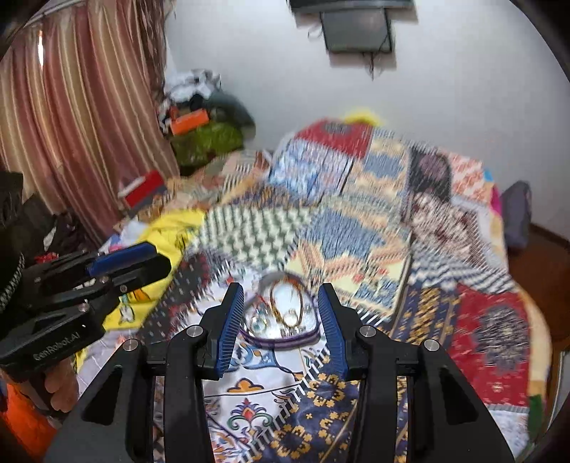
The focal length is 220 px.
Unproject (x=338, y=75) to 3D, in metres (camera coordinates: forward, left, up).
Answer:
(1.065, -0.378, 0.996)

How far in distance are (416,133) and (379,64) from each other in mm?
481

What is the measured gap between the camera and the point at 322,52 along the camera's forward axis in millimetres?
992

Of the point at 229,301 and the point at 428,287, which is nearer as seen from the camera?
the point at 229,301

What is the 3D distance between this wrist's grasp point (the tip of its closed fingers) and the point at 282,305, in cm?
14.7

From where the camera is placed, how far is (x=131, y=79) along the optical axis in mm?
1166

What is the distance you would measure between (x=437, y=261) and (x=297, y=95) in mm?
1429

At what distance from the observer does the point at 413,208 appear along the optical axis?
483mm

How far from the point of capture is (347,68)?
1.00 metres

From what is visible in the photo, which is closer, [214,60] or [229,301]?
[229,301]

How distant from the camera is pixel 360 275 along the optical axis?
0.908ft

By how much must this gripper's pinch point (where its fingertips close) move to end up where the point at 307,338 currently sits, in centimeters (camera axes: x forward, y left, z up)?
(10.8, -3.4, -8.5)

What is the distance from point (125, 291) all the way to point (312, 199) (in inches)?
20.19

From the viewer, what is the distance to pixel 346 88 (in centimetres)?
111.0

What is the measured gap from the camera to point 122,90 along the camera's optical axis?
1.15m

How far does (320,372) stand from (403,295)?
141 mm

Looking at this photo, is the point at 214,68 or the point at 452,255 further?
the point at 214,68

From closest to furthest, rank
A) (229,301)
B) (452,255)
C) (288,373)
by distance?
(229,301), (288,373), (452,255)

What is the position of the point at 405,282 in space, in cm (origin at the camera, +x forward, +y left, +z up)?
(26.2, -17.5, -6.5)

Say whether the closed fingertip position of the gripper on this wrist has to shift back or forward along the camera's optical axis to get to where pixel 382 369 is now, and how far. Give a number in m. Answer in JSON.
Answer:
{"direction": "back", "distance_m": 0.071}

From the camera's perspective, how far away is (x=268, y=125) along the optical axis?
158.7 centimetres

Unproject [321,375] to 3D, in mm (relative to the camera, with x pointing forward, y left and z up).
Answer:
(209, -49, -157)

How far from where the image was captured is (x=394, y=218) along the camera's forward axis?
410 millimetres

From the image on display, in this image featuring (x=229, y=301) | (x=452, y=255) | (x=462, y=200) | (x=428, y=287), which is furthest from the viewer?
(x=462, y=200)

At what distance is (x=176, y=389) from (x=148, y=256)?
0.10 meters

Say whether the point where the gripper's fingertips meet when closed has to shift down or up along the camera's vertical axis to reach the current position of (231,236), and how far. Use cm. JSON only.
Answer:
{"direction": "up", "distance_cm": 3.5}

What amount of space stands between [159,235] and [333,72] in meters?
1.33
